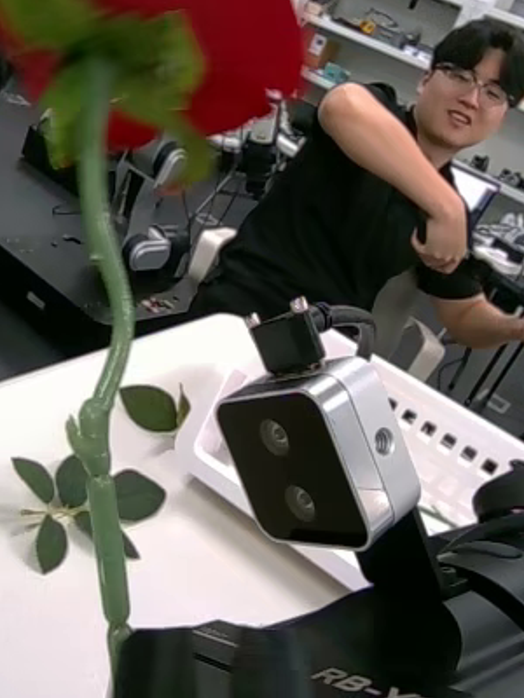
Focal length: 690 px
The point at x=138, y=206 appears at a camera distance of 235 centimetres.
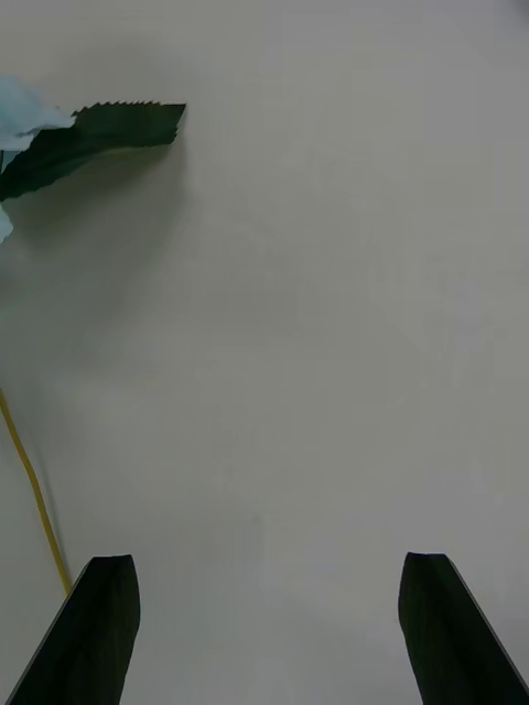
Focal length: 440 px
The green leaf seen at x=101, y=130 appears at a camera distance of 20 centimetres.
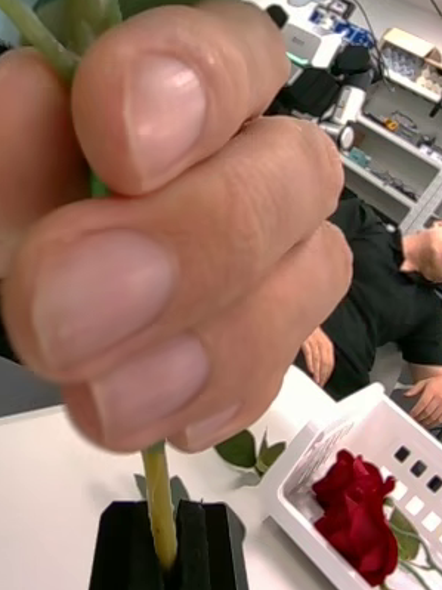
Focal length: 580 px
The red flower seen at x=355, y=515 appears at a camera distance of 62 centimetres.
